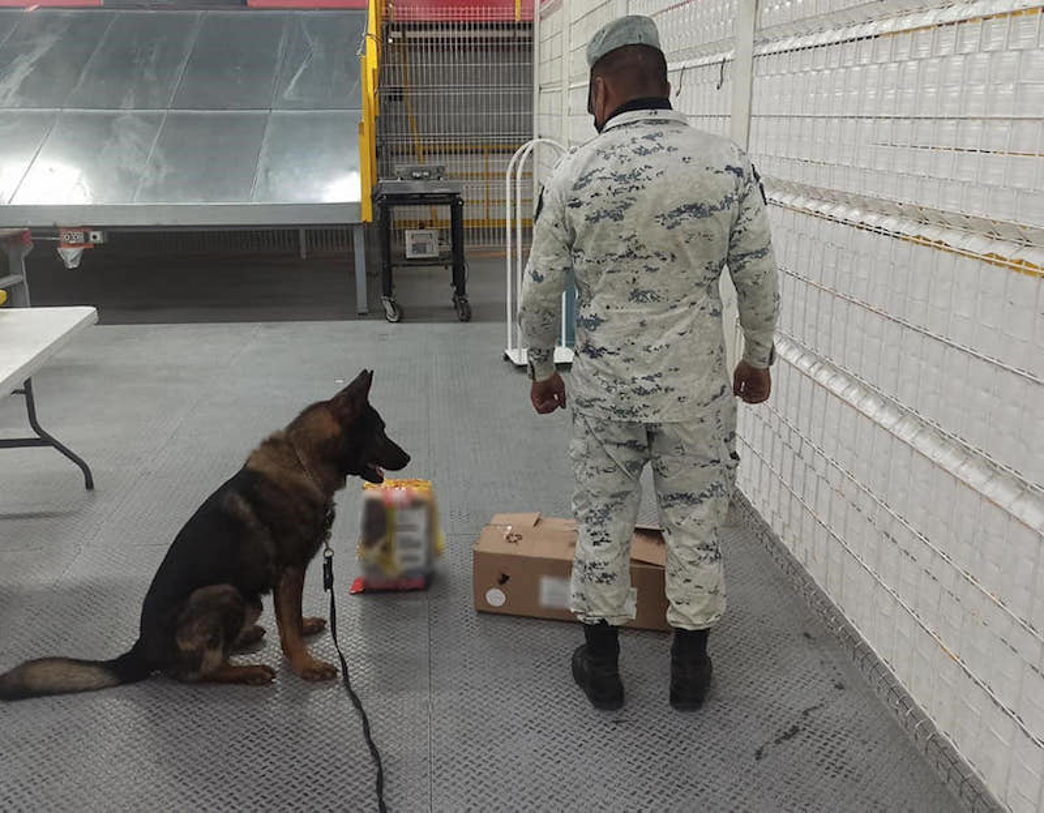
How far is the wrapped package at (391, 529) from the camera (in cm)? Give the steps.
Edges: (396, 479), (396, 591)
True size ≈ 33.6 cm
Size in the image = 591 - 479 = 112 px
Focal length ≈ 970 px
Depth = focal length · true size / size in the image = 970 · 33.6 / 112 = 291.0 cm
